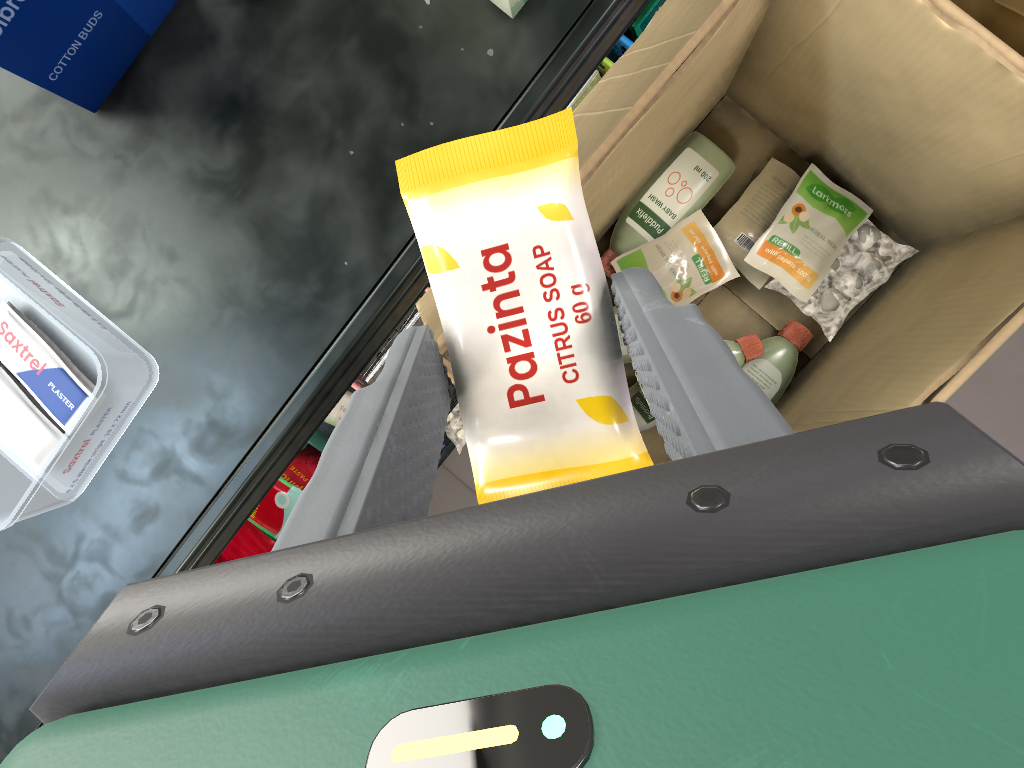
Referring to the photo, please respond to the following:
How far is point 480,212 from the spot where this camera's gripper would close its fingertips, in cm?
3.9

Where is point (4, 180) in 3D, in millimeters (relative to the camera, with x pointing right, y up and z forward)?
(-320, 128, 379)

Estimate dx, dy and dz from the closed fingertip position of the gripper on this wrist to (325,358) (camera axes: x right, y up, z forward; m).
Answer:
(-0.115, 0.000, 0.171)

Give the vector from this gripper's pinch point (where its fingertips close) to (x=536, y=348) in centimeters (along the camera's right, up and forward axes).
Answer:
(0.2, -0.5, -1.3)

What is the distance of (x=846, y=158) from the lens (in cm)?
59.8

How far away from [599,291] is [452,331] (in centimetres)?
4.4

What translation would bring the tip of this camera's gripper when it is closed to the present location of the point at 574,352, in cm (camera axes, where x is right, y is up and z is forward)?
(1.3, -0.6, -1.5)

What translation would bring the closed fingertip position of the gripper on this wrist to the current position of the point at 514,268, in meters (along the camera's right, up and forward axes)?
(-0.004, 0.018, -0.014)

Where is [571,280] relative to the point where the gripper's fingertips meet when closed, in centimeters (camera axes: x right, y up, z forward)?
(1.2, 1.4, -1.6)

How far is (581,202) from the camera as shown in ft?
0.573

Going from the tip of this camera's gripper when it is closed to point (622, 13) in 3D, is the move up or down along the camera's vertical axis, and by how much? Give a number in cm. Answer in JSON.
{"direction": "up", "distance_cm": 19.2}

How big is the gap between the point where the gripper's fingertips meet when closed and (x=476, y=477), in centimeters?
4.7

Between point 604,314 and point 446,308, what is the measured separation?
46mm

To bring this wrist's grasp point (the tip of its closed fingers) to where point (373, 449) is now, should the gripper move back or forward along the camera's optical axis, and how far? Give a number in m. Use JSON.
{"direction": "back", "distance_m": 0.062}

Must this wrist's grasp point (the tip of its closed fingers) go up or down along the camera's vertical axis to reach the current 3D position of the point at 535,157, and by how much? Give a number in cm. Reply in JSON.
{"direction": "up", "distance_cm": 5.2}

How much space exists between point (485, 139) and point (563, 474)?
4.08 inches

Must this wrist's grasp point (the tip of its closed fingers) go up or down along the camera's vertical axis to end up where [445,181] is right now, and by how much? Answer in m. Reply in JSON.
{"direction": "up", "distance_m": 0.046}

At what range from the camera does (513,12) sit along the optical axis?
0.329 m

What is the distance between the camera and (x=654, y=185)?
2.104ft

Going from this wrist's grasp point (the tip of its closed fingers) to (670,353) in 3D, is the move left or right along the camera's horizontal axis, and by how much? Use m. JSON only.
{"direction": "right", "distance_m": 0.027}
